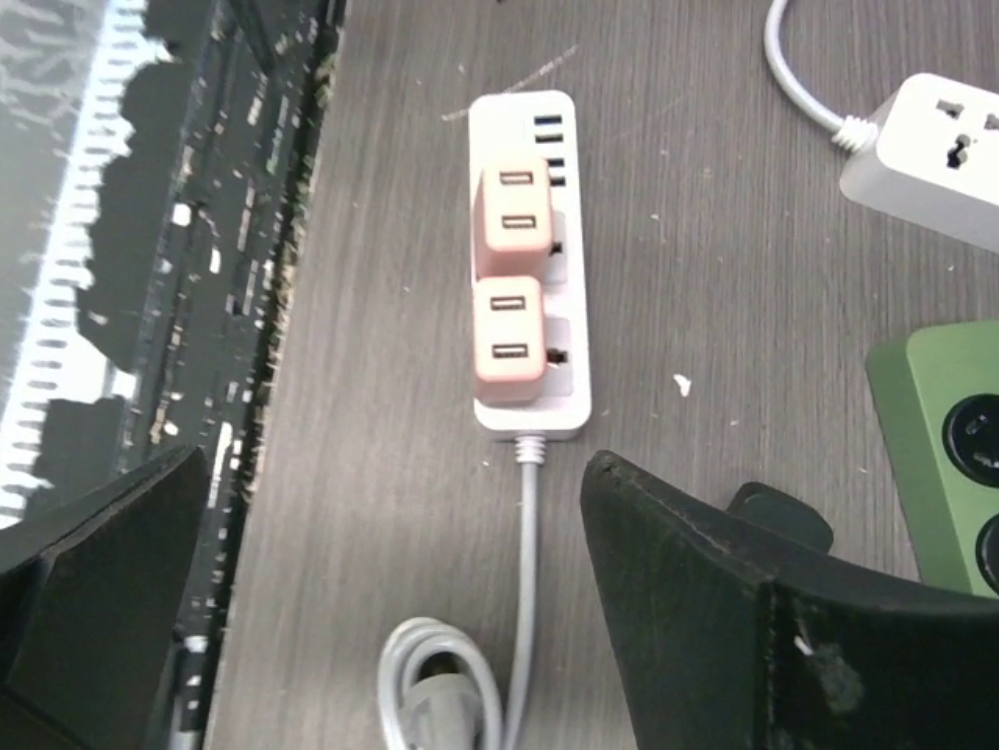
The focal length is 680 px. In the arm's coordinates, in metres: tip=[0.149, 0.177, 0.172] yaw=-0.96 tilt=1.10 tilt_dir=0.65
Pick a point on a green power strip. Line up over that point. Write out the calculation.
Green power strip: at (979, 438)
Spot straight below the gripper: (423, 504)
Gap right in the picture ≈ 0.218 m
Gap up in the picture ≈ 0.020 m
Picture right, in the arm's axes = (cos(yaw), sin(yaw)) = (cos(-0.96), sin(-0.96)) = (0.574, -0.819)
Picture up, in the arm's axes = (-sin(yaw), cos(yaw)) = (0.819, 0.574)
Move = gap right × picture right + gap up × picture up = 0.218 × (0.574, -0.819) + 0.020 × (0.819, 0.574) = (0.142, -0.167) m
New position = tip + move = (0.149, 0.177) + (0.142, -0.167) = (0.291, 0.010) m
Length of the move = √(0.142² + (-0.167)²) = 0.219 m
Lined up to begin with (within 0.02 m)? 0.219 ≥ 0.02, so no
